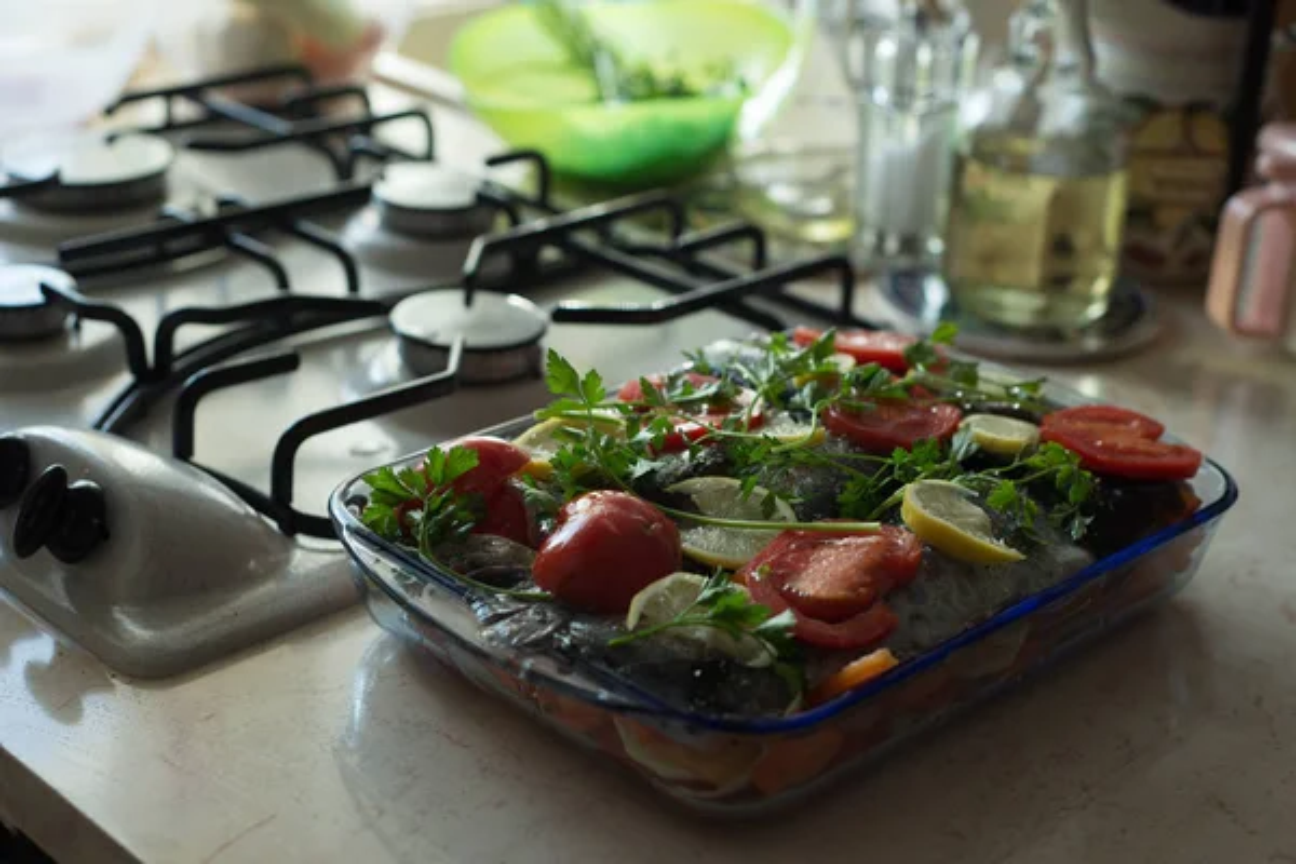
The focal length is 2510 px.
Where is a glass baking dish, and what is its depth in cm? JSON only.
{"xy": [770, 741], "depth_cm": 90.0}
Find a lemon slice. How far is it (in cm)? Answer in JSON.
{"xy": [679, 601], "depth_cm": 94.2}
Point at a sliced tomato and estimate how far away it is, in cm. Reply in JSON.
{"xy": [834, 582], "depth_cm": 94.4}
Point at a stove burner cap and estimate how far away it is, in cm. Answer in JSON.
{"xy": [480, 329], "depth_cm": 124.5}
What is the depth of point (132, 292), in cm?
140.4
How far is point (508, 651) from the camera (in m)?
0.938
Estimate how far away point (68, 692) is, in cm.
100.7
